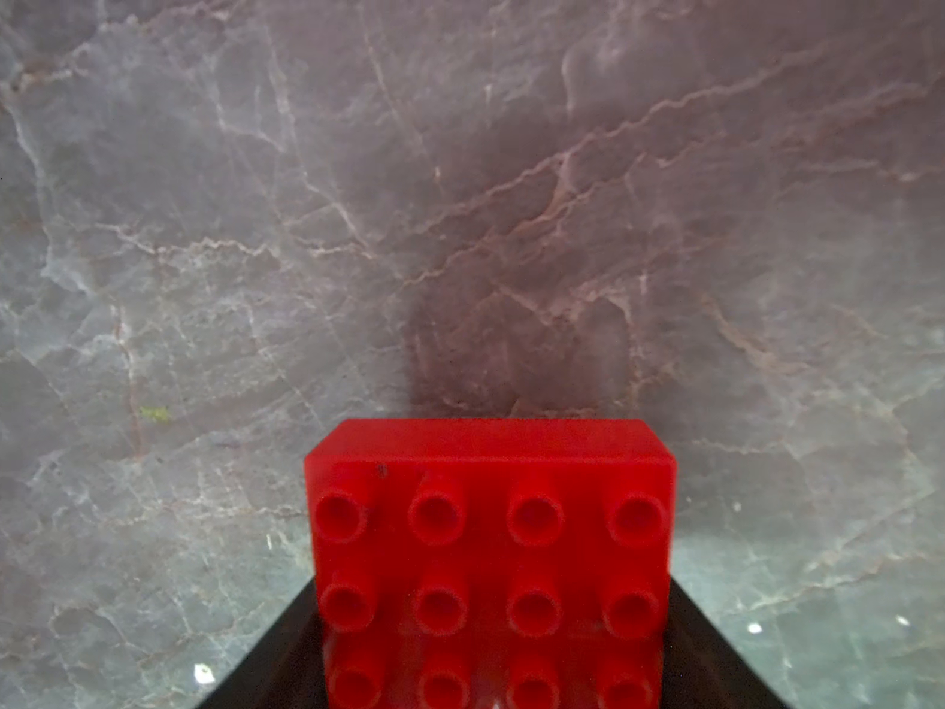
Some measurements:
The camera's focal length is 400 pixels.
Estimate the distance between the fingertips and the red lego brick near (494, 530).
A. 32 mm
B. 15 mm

A

